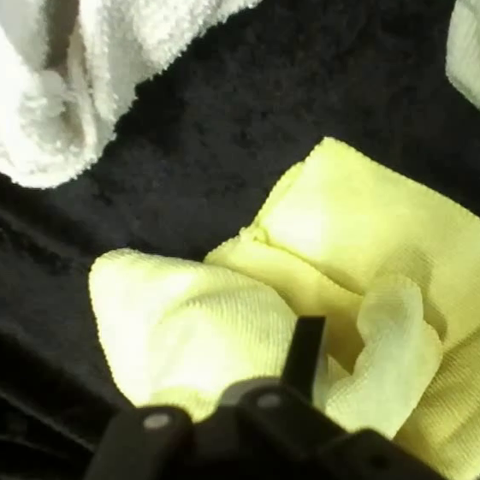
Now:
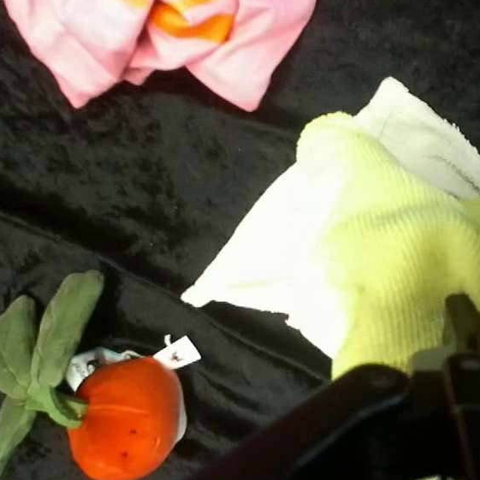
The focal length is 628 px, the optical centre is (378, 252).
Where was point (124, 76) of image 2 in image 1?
out of view
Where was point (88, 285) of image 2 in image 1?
out of view
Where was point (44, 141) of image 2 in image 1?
out of view
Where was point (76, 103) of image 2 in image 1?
out of view
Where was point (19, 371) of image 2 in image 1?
out of view
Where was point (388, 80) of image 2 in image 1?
out of view
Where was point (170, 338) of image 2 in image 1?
out of view
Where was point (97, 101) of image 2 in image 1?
out of view
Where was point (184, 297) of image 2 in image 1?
out of view
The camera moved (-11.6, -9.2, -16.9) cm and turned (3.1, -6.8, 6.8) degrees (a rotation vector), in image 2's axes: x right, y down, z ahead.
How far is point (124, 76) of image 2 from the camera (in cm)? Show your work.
In image 1: out of view, so can't triangulate
Estimated depth: about 38.5 cm
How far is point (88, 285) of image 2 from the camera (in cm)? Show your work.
In image 1: out of view, so can't triangulate
Estimated depth: about 40.6 cm
